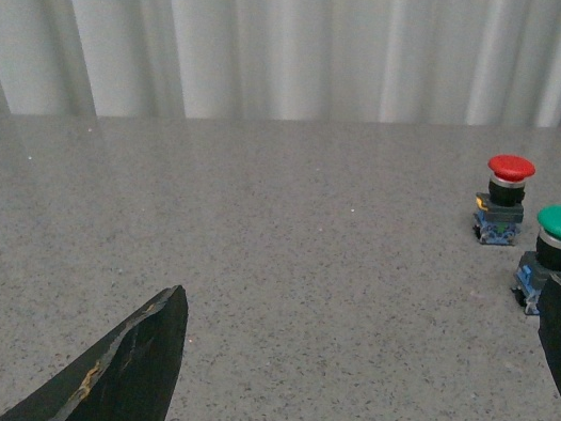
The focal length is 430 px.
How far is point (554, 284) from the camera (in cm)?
9.6
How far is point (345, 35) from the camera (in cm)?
65.0
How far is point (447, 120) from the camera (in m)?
0.698
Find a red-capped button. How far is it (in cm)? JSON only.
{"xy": [512, 168], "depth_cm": 35.7}
